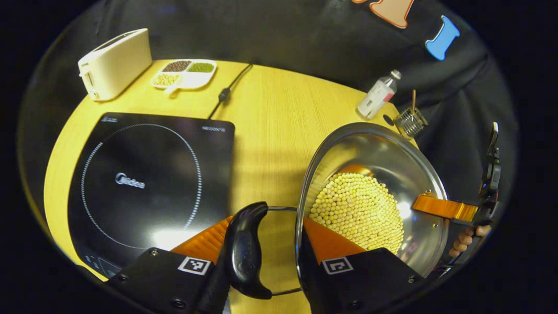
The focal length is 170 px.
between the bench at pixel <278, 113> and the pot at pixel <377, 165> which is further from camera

Measured from the camera, the farther of the bench at pixel <278, 113> and the pot at pixel <377, 165> is the bench.

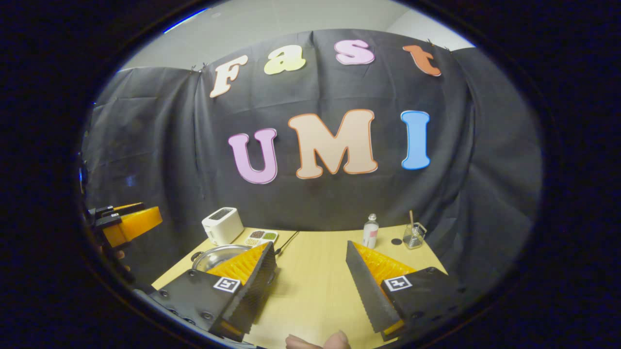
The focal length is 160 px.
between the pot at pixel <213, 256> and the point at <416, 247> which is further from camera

Measured from the camera, the farther of the pot at pixel <213, 256> and the point at <416, 247> is the point at <416, 247>.

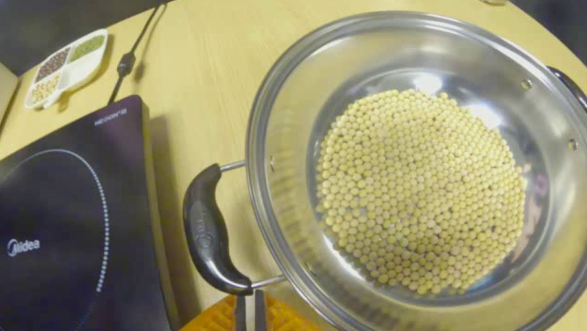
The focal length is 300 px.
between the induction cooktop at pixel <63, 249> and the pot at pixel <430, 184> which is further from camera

Measured from the camera, the farther of the induction cooktop at pixel <63, 249> and the pot at pixel <430, 184> is the pot.

